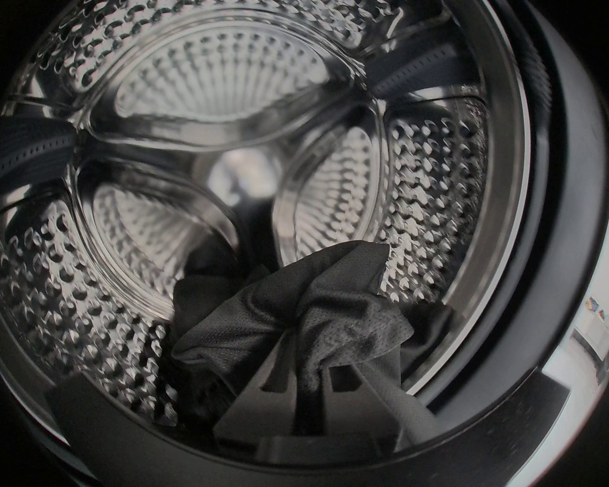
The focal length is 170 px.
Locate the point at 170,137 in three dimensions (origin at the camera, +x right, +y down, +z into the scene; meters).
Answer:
(-0.139, -0.110, 0.124)

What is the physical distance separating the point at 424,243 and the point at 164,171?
1.155 feet

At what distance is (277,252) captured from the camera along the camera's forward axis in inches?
8.36

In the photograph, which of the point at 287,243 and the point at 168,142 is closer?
the point at 168,142

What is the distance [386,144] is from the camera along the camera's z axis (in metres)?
0.25

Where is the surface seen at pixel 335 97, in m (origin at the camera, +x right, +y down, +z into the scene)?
(0.044, -0.205, 0.183)

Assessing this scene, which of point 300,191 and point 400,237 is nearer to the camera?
point 300,191

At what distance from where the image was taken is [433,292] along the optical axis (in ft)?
0.61

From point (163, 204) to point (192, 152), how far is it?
7.1cm

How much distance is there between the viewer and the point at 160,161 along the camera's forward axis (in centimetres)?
12.8

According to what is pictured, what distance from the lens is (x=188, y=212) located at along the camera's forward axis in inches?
6.39

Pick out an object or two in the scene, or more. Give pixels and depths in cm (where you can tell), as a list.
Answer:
- black garment (317, 311)
- drum (190, 159): 13.6 cm

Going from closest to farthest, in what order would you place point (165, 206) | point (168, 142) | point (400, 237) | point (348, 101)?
point (168, 142) < point (165, 206) < point (348, 101) < point (400, 237)

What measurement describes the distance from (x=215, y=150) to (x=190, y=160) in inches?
1.11

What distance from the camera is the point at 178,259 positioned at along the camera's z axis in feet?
0.67

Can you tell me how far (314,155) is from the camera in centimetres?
19.6

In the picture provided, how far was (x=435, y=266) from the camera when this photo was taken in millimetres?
198

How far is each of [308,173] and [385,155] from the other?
6.93 inches
